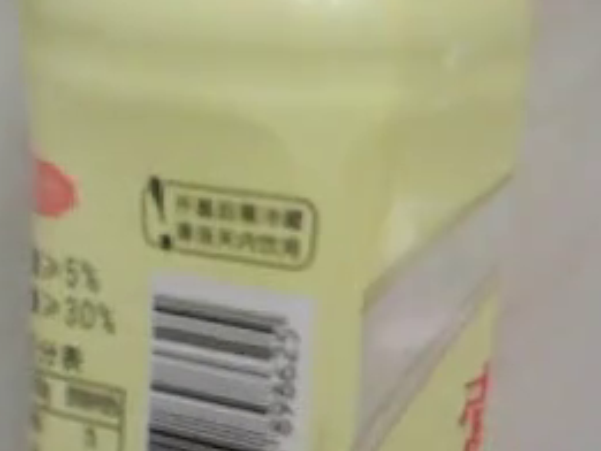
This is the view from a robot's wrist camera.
<question>Give me the range from the camera to the surface at (x=293, y=233). Report lengths in m. Reply in plain English.</question>
<answer>The camera is 0.118 m from the surface at (x=293, y=233).</answer>
<question>Estimate the real-world distance between the surface at (x=383, y=65) and the surface at (x=413, y=70). Report lengths in m. Reply in plain English.</question>
<answer>My estimate is 0.004 m.</answer>
<question>What's the spatial distance between the surface at (x=325, y=383) and the surface at (x=293, y=233)? Report lengths in m. Reply in plain English.</question>
<answer>Approximately 0.017 m.</answer>
<question>What's the z-distance of the surface at (x=383, y=65) from the camera? Report lengths in m. Reply in plain English.</question>
<answer>0.116 m or so.</answer>
<question>How far from the camera would you say the surface at (x=404, y=189) is? Report lengths in m. Reply in plain English.</question>
<answer>It's 0.121 m away.</answer>
<question>If I'm looking through this camera, how far away is the surface at (x=519, y=21)? Report lengths in m. Reply in plain English.</question>
<answer>About 0.132 m.</answer>
